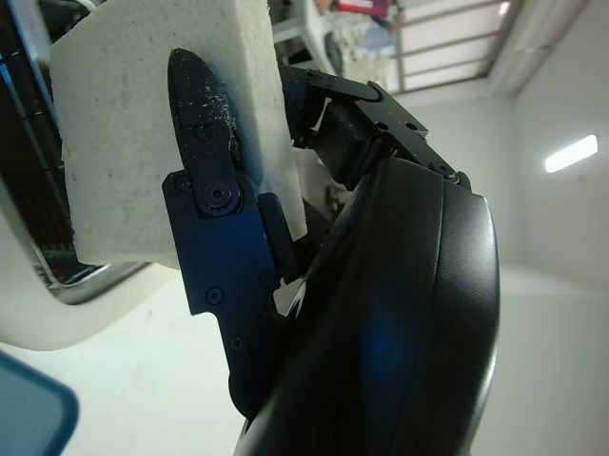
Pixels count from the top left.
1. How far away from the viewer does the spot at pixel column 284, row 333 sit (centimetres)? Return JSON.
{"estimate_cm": 6.9}
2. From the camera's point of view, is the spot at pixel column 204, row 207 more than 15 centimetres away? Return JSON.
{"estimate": false}
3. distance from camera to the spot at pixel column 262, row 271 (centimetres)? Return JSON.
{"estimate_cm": 7.1}
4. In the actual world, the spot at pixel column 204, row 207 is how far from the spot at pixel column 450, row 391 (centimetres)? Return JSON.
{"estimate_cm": 6.4}
